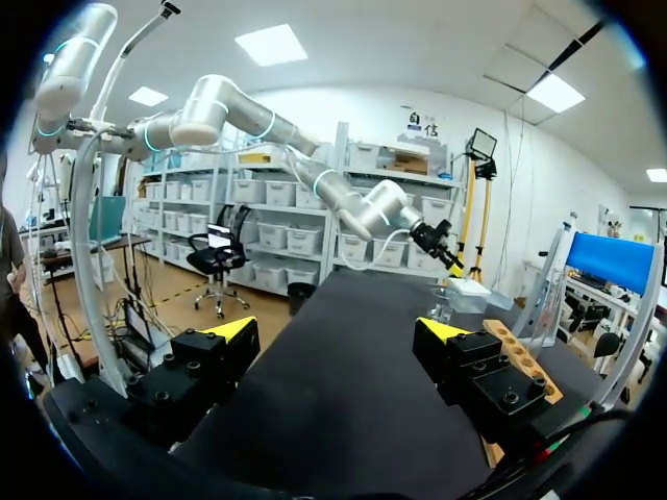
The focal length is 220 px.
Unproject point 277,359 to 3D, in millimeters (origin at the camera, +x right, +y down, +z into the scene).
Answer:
(-93, 181, 298)

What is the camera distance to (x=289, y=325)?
40.6cm

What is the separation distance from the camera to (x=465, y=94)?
1865mm

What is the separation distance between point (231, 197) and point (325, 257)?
1227 millimetres

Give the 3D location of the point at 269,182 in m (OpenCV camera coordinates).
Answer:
(-0.661, -0.585, 2.008)

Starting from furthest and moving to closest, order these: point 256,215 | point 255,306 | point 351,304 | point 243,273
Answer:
point 256,215
point 243,273
point 255,306
point 351,304

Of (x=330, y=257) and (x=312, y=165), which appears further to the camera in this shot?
(x=330, y=257)

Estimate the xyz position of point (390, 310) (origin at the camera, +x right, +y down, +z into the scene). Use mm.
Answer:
(132, 170, 524)

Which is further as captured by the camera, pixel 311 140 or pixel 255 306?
pixel 255 306

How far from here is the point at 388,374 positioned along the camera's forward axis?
287mm

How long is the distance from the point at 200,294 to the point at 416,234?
7.225ft

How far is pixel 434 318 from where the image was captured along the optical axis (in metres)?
0.43

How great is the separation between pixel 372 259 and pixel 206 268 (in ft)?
4.74

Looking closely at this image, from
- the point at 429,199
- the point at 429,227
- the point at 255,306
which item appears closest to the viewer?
the point at 429,227

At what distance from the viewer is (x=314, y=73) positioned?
2.07 m

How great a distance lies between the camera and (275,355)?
30.7 cm

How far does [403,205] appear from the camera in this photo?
0.61 m

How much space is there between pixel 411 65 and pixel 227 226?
8.074 feet

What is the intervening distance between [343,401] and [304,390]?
53mm

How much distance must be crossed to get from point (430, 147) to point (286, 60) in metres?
1.91

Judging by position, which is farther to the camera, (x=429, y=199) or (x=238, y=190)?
(x=238, y=190)

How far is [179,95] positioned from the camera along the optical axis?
7.230 ft

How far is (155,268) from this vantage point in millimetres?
2305
